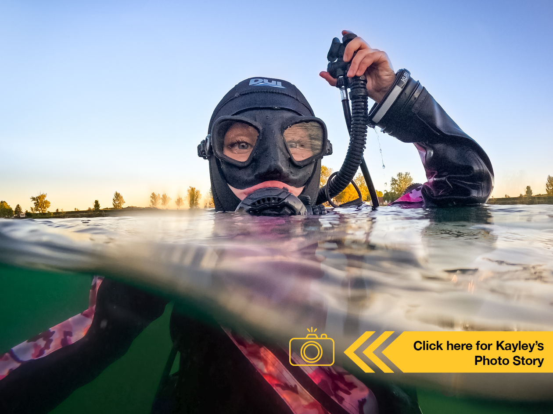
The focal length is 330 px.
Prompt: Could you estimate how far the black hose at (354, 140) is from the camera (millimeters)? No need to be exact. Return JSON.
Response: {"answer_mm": 502}

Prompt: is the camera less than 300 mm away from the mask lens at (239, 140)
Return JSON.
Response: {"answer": false}

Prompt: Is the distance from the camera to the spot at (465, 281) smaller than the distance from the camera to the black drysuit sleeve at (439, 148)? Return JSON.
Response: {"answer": true}

